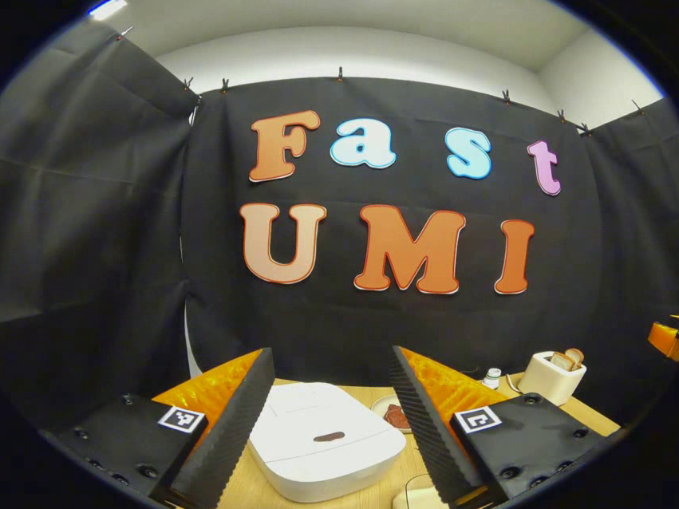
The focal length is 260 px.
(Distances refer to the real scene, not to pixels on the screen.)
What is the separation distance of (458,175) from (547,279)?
0.601 metres

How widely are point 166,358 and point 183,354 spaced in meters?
0.110

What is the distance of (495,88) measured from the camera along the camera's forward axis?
33.08 inches

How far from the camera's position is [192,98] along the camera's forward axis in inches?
33.74

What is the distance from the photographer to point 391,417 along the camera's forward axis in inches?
21.92

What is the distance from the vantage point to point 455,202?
2.671ft

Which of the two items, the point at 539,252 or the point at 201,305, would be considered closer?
the point at 539,252

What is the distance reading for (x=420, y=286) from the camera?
0.823m

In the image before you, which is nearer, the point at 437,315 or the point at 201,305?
the point at 437,315

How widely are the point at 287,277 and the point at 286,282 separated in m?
0.024

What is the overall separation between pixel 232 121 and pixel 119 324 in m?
1.003

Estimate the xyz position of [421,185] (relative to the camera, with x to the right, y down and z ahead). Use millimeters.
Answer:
(289, -271, 829)

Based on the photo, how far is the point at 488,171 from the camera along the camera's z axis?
79.9 centimetres

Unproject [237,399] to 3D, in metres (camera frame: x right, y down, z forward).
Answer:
(-0.041, 0.069, 0.084)

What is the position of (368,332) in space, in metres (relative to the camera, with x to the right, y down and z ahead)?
(0.101, 0.306, 0.845)

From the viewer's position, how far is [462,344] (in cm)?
81.3

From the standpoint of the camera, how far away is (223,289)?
935 mm

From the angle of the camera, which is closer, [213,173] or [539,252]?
[539,252]

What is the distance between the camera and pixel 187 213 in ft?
2.976

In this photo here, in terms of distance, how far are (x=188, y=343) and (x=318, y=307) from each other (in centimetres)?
62.7

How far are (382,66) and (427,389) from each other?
52.11 inches
